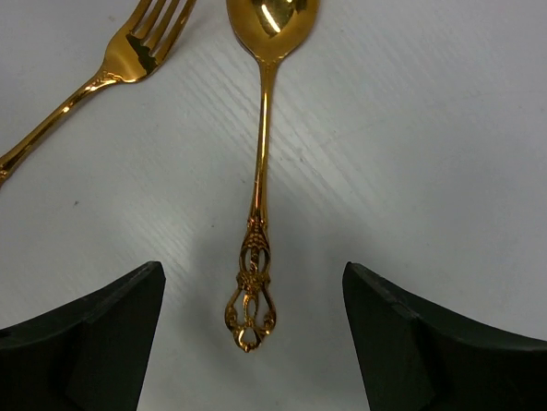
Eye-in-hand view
[request] Project the fingertip-to-gold spoon at 269,26 vector onto the approach axis: how long is it (inches)? Round it.
[reply] approximately 3 in
[request] Is the arm lined up on the gold spoon at 269,26, give or take 1 in?
[reply] no
